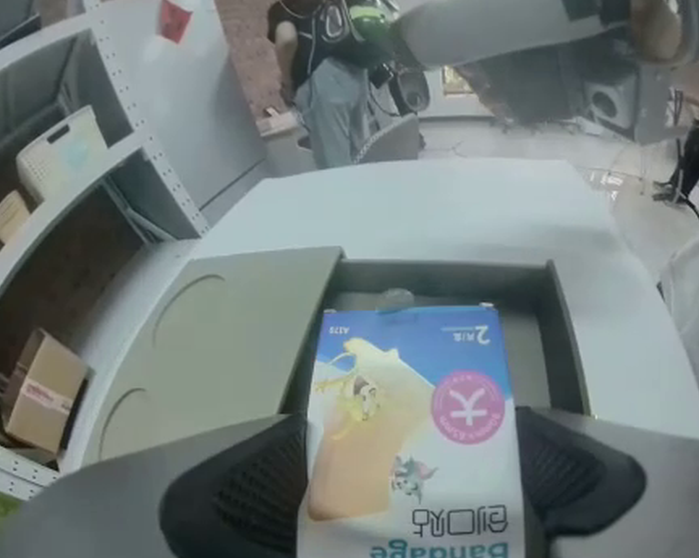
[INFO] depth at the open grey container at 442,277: 16.7 centimetres
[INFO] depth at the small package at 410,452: 7.8 centimetres
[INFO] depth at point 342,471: 8.1 centimetres
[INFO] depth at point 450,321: 9.8 centimetres
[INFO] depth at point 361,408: 9.2 centimetres
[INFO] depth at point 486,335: 9.1 centimetres
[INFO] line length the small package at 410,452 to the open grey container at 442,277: 12.1 centimetres
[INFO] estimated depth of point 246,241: 34.2 centimetres
